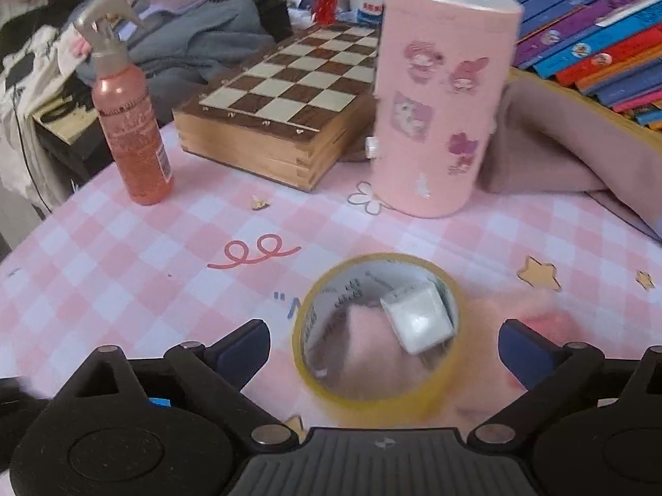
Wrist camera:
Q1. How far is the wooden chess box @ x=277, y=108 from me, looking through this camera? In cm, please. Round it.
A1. Close to 29 centimeters.

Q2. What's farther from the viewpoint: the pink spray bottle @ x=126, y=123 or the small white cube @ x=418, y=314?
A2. Farther: the pink spray bottle

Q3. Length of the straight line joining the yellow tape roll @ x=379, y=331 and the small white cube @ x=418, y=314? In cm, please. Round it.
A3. It comes to 3 centimeters.

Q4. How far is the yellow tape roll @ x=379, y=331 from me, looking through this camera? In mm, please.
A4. 195 millimeters or so.

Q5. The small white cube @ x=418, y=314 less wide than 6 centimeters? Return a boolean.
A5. true

